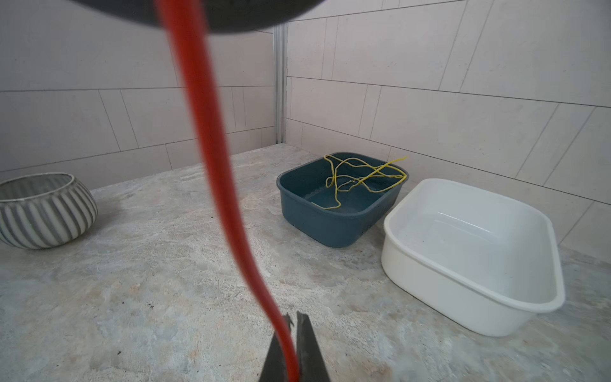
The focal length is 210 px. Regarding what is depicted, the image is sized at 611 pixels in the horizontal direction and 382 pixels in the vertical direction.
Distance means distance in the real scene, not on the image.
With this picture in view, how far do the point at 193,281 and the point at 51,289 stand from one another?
0.520 feet

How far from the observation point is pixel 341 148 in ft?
2.110

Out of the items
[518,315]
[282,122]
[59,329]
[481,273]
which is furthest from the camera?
[282,122]

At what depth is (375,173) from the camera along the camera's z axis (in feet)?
1.465

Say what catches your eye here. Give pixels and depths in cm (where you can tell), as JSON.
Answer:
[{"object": "table", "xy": [149, 298], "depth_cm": 24.5}, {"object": "dark spool", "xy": [247, 13]}, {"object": "red-orange cable", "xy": [212, 149]}]

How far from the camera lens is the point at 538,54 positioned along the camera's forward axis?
336 millimetres

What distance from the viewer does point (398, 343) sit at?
0.708ft

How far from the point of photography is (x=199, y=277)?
271mm

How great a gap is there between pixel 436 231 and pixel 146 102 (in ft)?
2.172

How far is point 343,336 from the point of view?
219 millimetres

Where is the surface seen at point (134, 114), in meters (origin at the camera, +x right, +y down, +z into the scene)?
(-0.370, -0.198, 0.497)

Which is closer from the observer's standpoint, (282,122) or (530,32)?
(530,32)

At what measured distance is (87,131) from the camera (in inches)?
17.76

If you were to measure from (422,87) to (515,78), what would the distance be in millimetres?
142

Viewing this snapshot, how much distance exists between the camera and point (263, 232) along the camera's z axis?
34.6 cm

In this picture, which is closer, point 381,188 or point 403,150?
point 381,188

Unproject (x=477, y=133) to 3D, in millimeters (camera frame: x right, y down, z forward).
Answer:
(356, -130, 416)

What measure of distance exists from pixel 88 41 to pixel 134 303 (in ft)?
1.583
